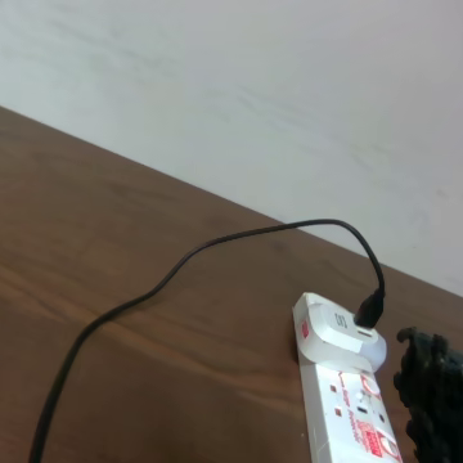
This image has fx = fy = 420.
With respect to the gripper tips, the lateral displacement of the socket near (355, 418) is 12.4cm to the right.
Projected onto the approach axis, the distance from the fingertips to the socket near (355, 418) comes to 14.3cm.
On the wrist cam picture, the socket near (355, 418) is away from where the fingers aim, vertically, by 17.5cm down.
